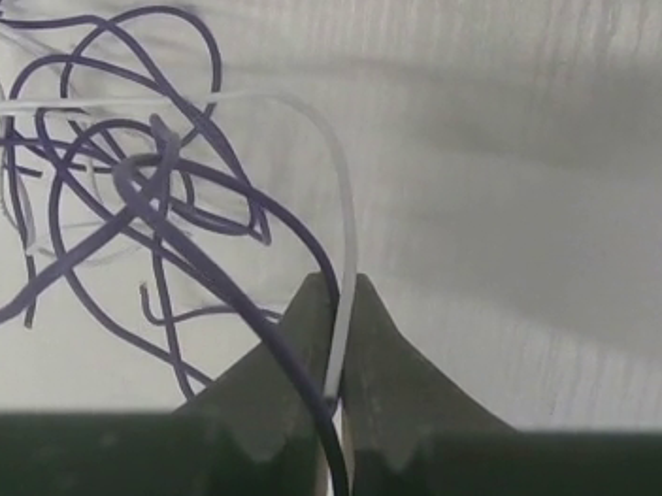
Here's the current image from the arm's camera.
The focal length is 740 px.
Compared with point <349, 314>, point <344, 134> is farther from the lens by 6.1 centimeters.
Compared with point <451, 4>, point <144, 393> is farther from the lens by 8.0 centimeters.
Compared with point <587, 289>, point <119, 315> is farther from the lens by 6.9 centimeters.
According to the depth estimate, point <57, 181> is 22.7 centimeters from the camera.
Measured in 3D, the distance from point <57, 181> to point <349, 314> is 14.2 centimeters.
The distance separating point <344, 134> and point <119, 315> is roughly 10.1 centimeters.
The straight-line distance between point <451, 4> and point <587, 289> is 7.0 centimeters.
